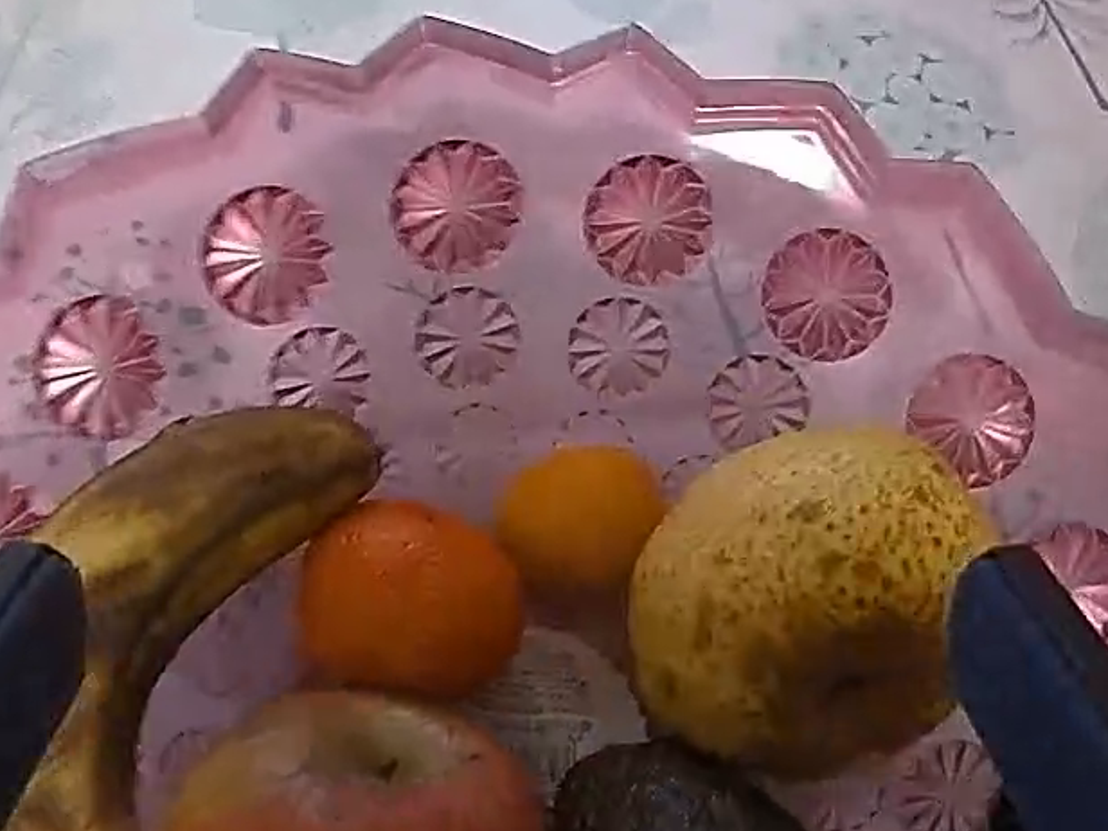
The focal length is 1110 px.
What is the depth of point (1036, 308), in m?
0.219
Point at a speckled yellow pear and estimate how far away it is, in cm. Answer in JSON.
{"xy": [801, 596], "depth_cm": 17.5}
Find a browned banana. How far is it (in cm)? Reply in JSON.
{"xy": [134, 689], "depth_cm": 17.2}
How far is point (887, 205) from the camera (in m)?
0.234
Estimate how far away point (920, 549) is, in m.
0.176
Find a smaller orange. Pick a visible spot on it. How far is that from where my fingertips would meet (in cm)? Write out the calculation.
Where the fingertips would meet: at (502, 541), depth ≈ 13.1 cm
Smaller orange: at (580, 517), depth ≈ 21.8 cm
Forward = object depth − fingertip depth = 21.8 − 13.1 = 8.7 cm
Right of the fingertips ≈ 1.5 cm
Down from the fingertips ≈ 1.8 cm
Total distance = √(forward² + right² + down²) = √(8.7² + 1.5² + 1.8²) = 9.0 cm
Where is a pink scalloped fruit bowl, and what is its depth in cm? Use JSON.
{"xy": [689, 92], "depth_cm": 24.2}
